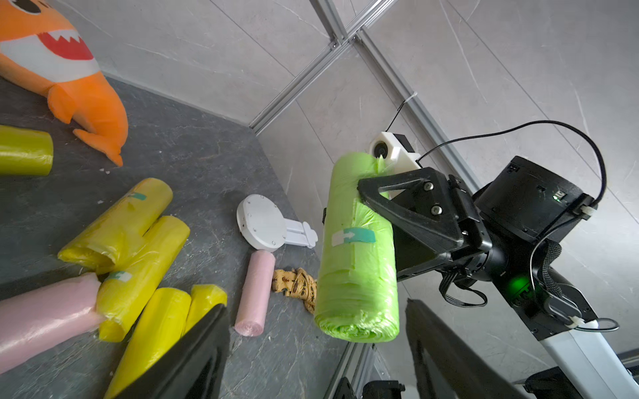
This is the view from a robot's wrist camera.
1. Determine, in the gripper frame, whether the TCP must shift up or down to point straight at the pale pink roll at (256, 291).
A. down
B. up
A
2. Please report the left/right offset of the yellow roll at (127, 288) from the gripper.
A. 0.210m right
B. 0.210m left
B
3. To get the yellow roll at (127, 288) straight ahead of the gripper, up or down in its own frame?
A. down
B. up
A
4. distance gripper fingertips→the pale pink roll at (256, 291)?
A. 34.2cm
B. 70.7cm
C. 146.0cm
A
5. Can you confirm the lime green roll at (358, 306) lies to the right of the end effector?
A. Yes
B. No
A
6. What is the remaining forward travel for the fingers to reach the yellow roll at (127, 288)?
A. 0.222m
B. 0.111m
B
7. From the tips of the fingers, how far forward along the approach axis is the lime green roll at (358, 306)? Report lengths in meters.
0.008m.
